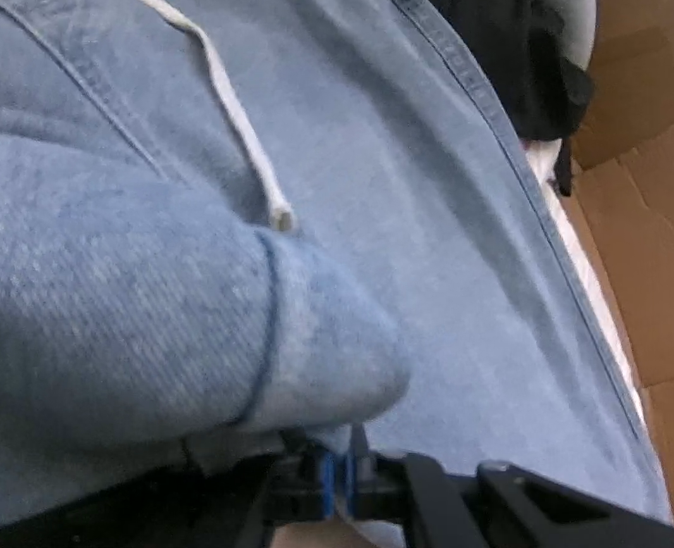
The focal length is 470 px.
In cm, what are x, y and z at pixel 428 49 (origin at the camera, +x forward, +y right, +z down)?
(28.5, 6.1, -15.2)

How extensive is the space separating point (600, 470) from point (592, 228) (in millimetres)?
350

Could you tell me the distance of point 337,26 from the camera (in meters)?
0.27

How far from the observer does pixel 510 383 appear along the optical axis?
0.26 meters

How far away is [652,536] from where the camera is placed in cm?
5.5

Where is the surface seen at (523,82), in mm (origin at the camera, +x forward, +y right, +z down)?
(301, 134, -142)

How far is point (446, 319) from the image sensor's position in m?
0.24

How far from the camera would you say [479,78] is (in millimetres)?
294

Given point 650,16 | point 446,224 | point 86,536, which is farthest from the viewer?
point 650,16

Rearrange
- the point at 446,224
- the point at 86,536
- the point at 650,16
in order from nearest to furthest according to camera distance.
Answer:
1. the point at 86,536
2. the point at 446,224
3. the point at 650,16

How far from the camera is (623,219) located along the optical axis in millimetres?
519

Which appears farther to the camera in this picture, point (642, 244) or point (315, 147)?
point (642, 244)

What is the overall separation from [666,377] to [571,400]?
0.997ft

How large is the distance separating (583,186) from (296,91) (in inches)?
18.72

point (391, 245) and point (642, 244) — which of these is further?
point (642, 244)

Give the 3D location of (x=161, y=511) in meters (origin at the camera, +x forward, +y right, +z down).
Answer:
(0.072, -0.032, 0.042)

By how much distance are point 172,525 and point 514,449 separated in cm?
22.6

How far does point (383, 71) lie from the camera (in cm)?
27.2

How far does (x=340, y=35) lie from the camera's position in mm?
266

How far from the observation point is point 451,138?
28.3 centimetres

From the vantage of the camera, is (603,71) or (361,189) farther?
(603,71)

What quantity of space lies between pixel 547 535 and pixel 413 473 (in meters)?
0.03

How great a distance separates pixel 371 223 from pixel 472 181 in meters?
0.09
